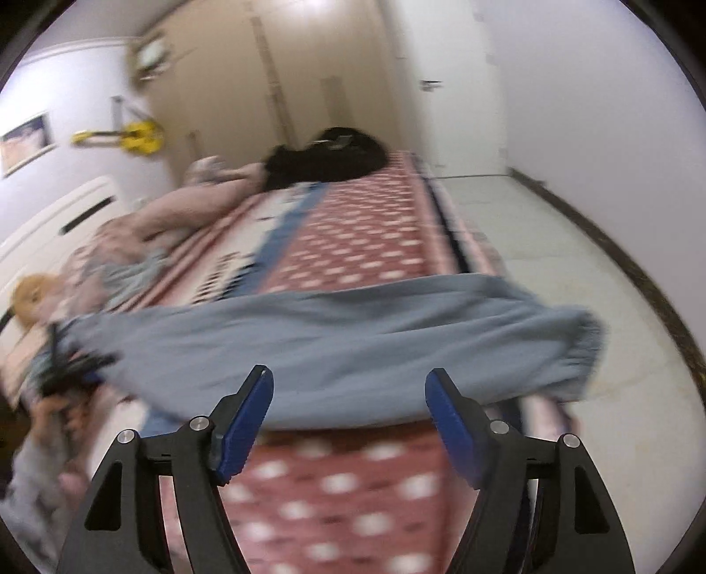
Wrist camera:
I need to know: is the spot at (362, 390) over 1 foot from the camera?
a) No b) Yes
a

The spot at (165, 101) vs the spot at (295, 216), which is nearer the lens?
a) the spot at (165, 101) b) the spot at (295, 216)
b

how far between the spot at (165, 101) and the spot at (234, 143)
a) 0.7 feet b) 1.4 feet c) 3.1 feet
c

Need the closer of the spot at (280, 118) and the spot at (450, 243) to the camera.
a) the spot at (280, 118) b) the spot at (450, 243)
b

